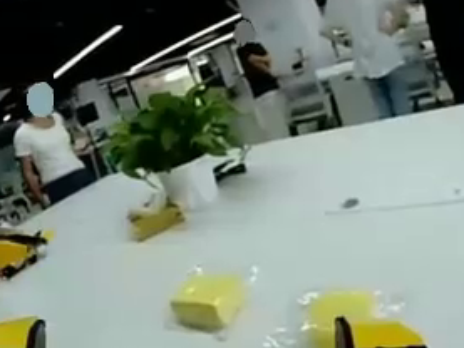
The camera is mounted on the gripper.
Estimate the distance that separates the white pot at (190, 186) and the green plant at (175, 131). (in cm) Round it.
I get 15 centimetres.
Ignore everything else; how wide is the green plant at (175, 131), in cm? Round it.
I'd estimate 19 centimetres.
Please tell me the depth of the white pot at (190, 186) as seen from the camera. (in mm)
The white pot at (190, 186) sits about 934 millimetres away.
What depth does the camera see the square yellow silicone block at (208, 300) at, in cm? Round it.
Looks like 45 centimetres.
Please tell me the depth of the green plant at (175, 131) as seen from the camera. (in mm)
About 884 millimetres from the camera.
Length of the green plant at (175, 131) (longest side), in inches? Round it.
I'd guess 14 inches.
